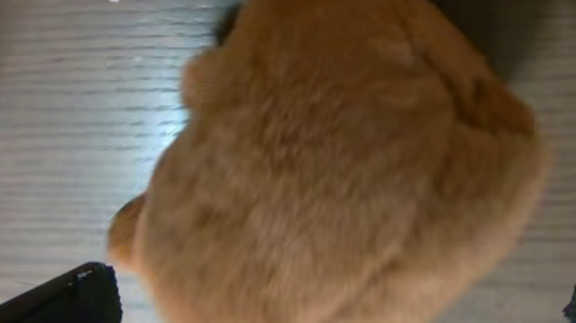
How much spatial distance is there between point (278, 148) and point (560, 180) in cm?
12.5

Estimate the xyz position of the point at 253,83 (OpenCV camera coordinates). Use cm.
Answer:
(-0.7, -1.6, 9.9)

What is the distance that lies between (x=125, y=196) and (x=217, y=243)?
4.08 inches

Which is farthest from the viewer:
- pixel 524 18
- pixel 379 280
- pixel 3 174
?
pixel 3 174

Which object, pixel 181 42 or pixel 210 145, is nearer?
pixel 210 145

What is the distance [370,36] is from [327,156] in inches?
1.11

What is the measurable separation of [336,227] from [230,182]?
0.89 inches

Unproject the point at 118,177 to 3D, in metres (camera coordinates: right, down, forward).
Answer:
(-0.063, 0.005, 0.188)

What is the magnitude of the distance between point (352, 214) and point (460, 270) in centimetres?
2.6

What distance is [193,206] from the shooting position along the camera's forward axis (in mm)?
101

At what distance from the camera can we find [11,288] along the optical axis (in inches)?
8.71

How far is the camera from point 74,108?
176 millimetres

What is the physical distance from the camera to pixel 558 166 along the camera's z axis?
0.538ft

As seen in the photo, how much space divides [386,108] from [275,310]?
0.046m

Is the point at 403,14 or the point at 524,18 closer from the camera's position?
the point at 403,14

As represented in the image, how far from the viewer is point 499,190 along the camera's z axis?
93 mm

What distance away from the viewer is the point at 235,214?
0.318 feet

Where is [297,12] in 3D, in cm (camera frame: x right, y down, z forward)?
(0.2, -3.3, 10.5)

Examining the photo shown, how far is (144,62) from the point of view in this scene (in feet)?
0.541

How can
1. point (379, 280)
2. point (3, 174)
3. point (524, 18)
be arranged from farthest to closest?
1. point (3, 174)
2. point (524, 18)
3. point (379, 280)

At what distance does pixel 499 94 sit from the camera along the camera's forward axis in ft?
0.330

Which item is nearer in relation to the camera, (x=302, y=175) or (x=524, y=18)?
(x=302, y=175)

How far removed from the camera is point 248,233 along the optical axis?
0.096 meters
